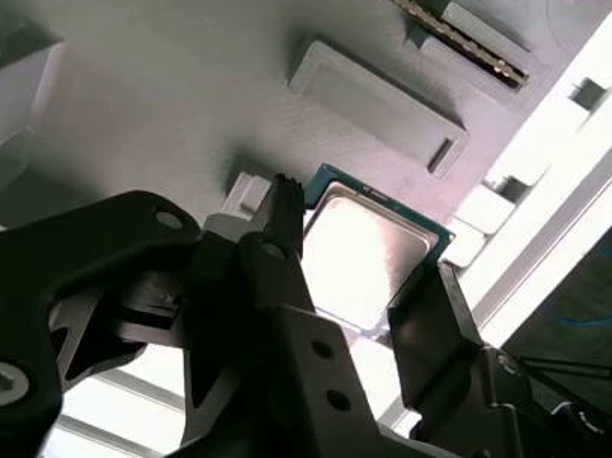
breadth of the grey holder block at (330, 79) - 1.7 centimetres
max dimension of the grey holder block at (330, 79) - 5.8 centimetres
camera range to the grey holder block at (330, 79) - 18.4 centimetres
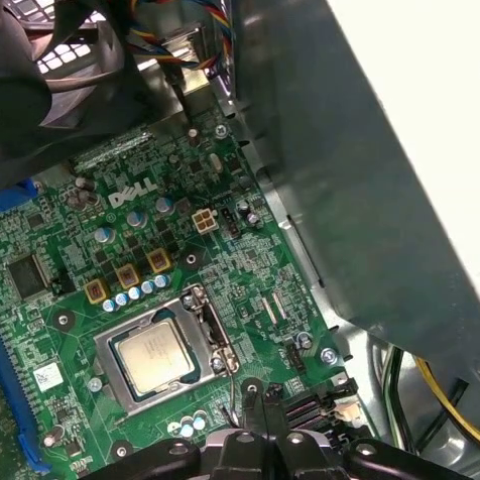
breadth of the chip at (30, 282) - 1.6 centimetres
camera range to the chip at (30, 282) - 21.1 centimetres
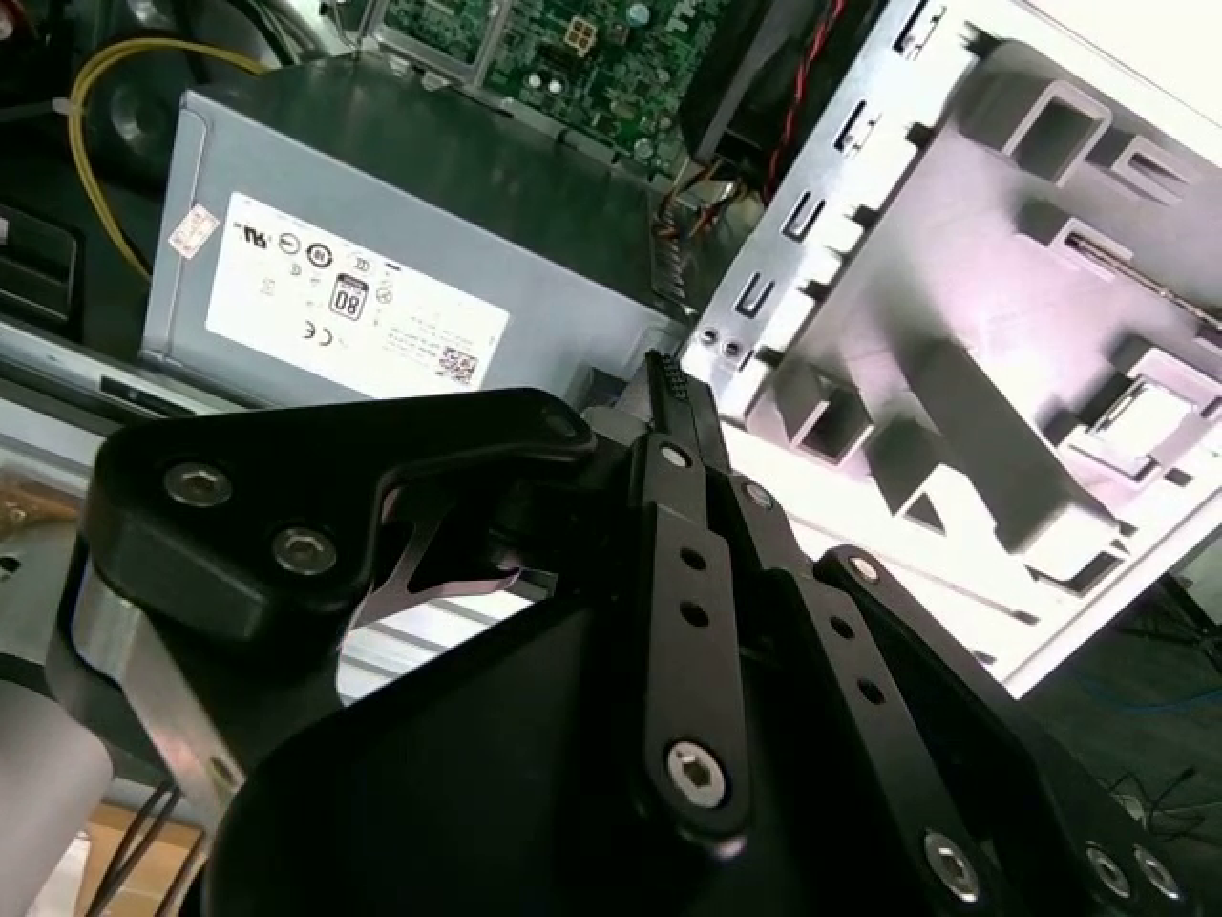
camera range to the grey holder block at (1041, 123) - 30.1 centimetres
